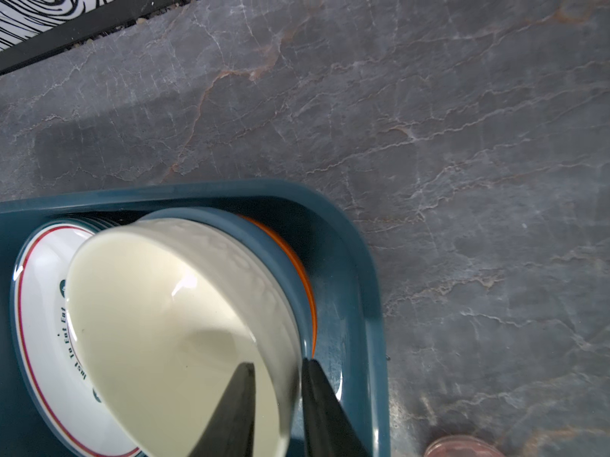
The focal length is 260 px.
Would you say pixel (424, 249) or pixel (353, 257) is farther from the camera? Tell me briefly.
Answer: Pixel (424, 249) is the more distant one.
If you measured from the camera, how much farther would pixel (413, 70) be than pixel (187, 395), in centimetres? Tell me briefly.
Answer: It's 3.0 cm deeper.
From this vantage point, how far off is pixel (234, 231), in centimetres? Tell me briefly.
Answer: Maybe 10.2 cm.
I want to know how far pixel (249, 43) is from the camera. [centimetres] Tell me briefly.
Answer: 18.4 cm, roughly.
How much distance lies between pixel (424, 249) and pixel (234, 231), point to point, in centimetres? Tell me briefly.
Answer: Approximately 12.7 cm.
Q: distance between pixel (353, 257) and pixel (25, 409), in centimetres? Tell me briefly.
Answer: My estimate is 36.7 cm.
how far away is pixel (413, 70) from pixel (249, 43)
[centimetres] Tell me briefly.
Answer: Best guess: 11.5 cm.
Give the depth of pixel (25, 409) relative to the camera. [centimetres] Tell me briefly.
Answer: Around 23.0 cm.
